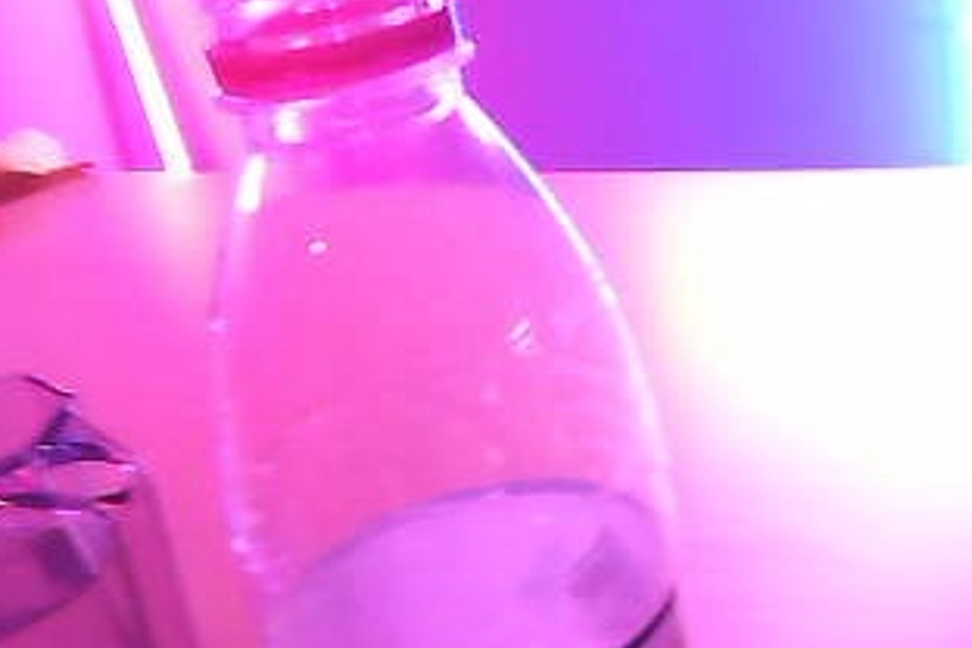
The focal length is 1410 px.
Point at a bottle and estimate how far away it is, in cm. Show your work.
Position in the image: (437, 425)
Endpoints: (252, 586), (667, 519)
Span in pixels = √((667 - 252)² + (586 - 519)²) = 420 px
Real span ≈ 6.1 cm
Distance from the camera = focal length × real span / span in pixels = 1410 × 6.1 / 420 = 20.5 cm
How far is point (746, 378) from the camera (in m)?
0.576
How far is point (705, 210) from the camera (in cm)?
77.9
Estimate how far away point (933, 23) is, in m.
1.904
